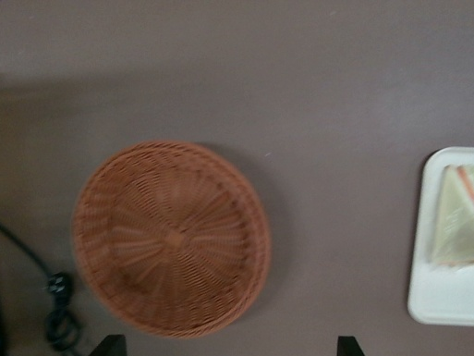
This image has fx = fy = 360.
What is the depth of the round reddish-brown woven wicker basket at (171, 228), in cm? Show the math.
Real size ≈ 28.8 cm
Edges: (105, 162), (239, 315)
Size in pixels = √((239 − 105)² + (315 − 162)²) = 203 px
Distance from the camera = focal length × real size ÷ size in pixels = 360 × 28.8 ÷ 203 = 51.1 cm
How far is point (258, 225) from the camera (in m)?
0.49
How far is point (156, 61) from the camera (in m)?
0.52
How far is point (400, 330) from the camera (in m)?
0.57
